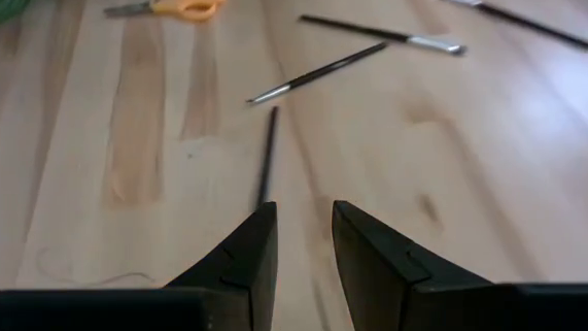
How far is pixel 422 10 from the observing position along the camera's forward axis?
337mm

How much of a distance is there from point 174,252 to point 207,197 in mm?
41

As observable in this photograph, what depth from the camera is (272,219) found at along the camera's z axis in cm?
9.3

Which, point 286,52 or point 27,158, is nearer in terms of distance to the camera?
point 27,158

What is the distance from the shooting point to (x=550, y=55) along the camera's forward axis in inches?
11.92

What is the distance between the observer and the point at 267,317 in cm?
8.1

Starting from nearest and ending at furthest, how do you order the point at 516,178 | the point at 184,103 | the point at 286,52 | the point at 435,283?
the point at 435,283 → the point at 516,178 → the point at 184,103 → the point at 286,52

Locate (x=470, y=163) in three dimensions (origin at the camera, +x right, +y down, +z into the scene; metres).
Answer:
(0.125, -0.001, 0.243)

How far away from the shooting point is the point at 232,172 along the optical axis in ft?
0.779

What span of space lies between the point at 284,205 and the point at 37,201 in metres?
0.172

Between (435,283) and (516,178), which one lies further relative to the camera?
(516,178)

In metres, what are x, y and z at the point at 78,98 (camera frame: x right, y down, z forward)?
(-0.182, -0.057, 0.275)

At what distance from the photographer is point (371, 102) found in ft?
0.894

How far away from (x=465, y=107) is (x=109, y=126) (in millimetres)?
282

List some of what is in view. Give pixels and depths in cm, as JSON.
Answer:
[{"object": "thin dark brush", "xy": [268, 156], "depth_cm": 24.2}]

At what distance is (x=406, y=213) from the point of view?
22.2cm

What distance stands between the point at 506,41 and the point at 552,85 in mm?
58

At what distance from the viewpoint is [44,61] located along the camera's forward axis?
0.299 m
